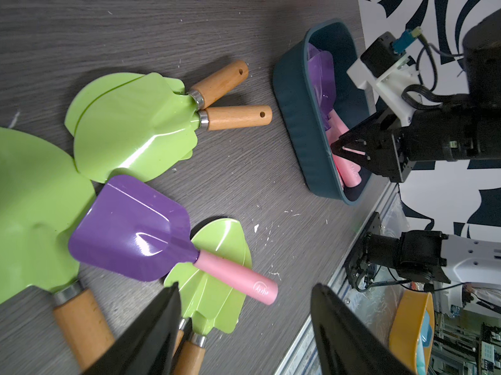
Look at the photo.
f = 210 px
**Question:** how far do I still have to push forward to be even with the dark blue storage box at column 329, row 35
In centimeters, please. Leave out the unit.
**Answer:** 30.4

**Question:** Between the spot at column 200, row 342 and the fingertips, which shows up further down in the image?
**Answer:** The spot at column 200, row 342.

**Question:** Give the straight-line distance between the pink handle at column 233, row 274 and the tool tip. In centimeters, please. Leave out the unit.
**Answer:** 12.6

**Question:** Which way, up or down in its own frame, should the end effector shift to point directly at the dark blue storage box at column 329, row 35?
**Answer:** up

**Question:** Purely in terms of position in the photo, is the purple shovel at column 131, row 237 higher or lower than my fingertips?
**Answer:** Higher.

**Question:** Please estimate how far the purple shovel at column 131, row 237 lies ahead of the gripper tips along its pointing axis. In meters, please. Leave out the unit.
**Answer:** 0.074

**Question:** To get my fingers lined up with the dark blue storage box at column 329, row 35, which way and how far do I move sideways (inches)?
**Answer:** right by 5.1

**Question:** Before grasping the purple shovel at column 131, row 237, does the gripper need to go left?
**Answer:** Yep.

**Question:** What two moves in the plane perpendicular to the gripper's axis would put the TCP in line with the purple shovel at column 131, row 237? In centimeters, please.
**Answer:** left by 9.2 and down by 3.1

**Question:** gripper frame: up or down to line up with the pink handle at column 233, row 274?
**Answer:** down

